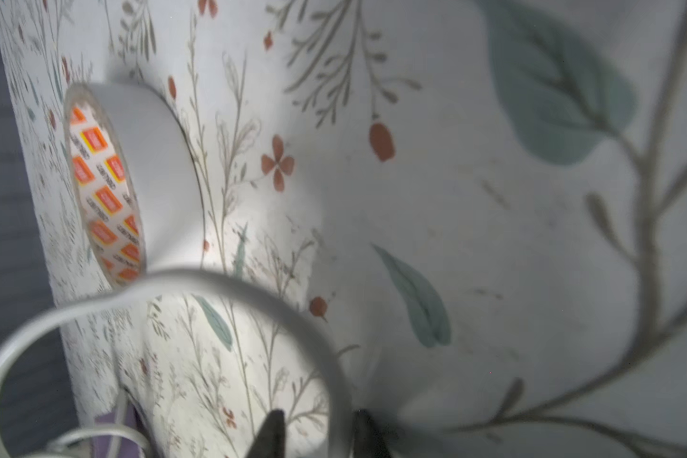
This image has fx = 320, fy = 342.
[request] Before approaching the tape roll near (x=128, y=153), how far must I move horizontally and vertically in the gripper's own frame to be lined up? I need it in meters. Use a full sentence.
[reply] Aligning the claw with the tape roll near (x=128, y=153) in the gripper's frame takes 0.069 meters to the left and 0.065 meters up.
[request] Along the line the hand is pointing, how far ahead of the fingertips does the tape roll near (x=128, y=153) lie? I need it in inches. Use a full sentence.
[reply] The approach depth from the fingertips to the tape roll near (x=128, y=153) is about 2.0 inches.
